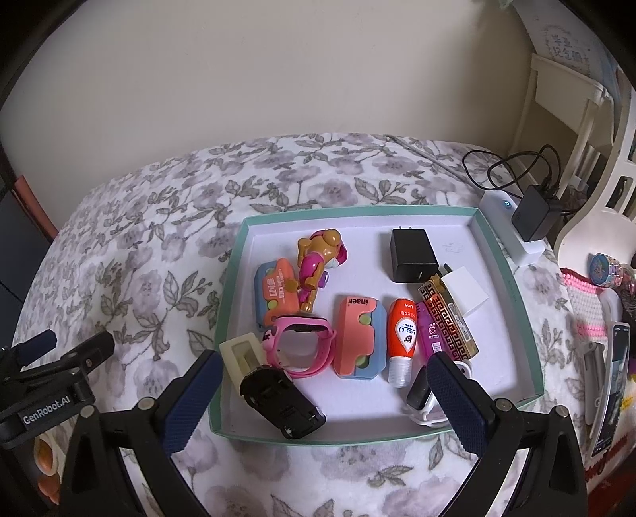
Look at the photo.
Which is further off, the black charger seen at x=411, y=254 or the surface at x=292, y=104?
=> the surface at x=292, y=104
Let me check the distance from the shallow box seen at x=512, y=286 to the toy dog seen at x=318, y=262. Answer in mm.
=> 202 mm
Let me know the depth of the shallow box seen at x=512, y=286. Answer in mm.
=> 196 mm
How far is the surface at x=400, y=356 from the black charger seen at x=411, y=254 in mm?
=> 97 mm
